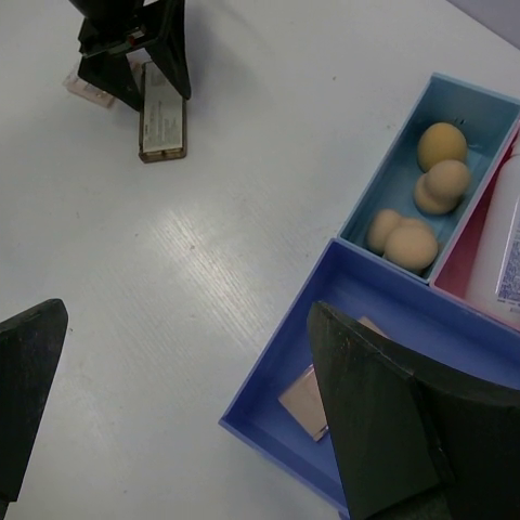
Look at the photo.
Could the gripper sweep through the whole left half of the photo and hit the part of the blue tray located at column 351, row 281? no
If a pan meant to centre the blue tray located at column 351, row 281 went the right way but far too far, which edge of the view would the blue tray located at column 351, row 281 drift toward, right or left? left
